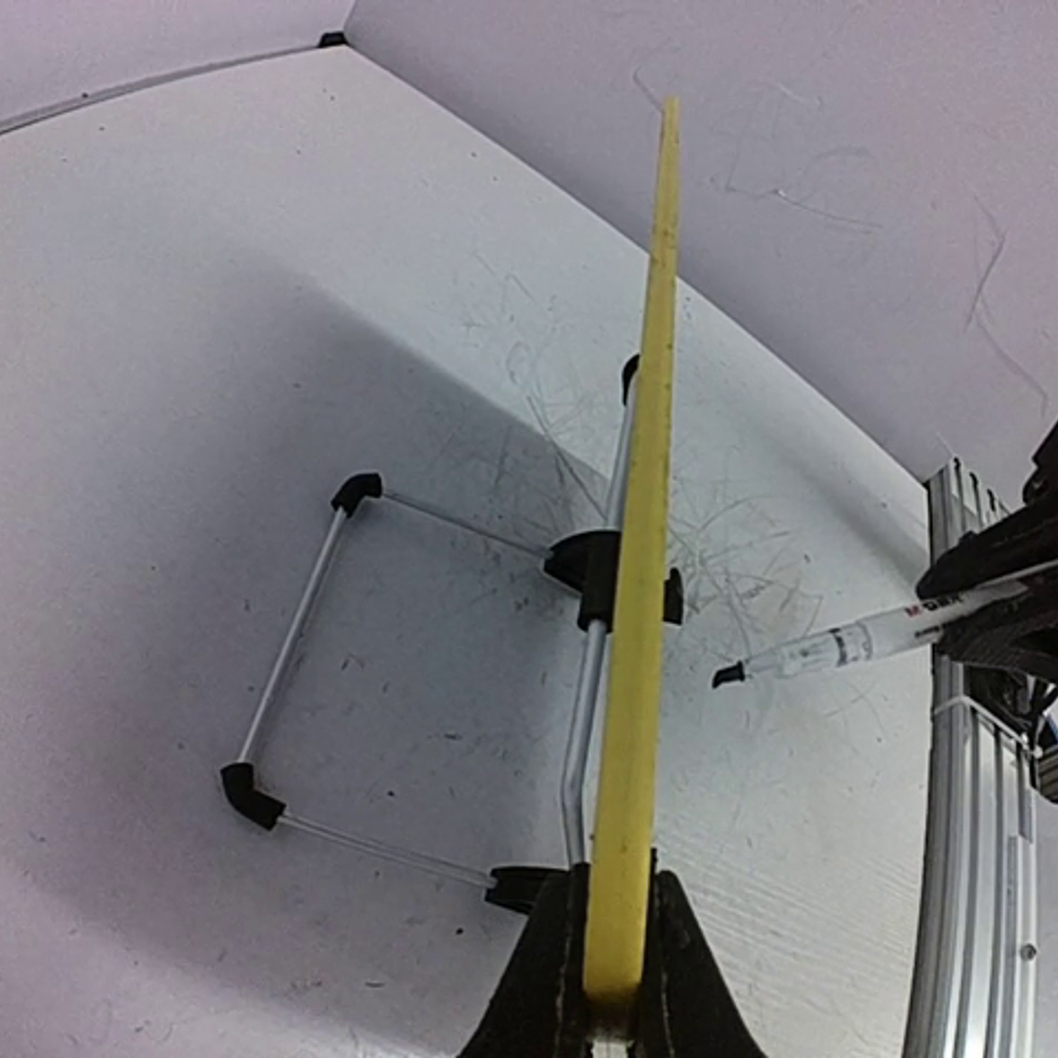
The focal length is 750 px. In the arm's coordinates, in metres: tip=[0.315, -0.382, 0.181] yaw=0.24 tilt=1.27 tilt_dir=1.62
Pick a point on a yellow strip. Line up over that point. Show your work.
Yellow strip: pixel (649, 530)
Going straight down, the gripper lands at: (339, 992)
Offset right in the image ≈ -0.013 m (measured parallel to the ground, though from here the point appears right of the landing spot)
Offset up in the image ≈ 0.038 m
Image right, in the arm's axes = (cos(yaw), sin(yaw)) = (cos(0.24), sin(0.24)) = (0.971, 0.238)
Image up, in the arm's axes = (-sin(yaw), cos(yaw)) = (-0.238, 0.971)
Move = offset right * image right + offset up * image up = -0.013 * (0.971, 0.238) + 0.038 * (-0.238, 0.971) = (-0.022, 0.034) m
Target = tip + move = (0.315, -0.382) + (-0.022, 0.034) = (0.293, -0.348) m
Length of the move = sqrt((-0.022)^2 + 0.034^2) = 0.040 m
Lined up before the move (within 0.02 m)? 0.040 >= 0.02, so no
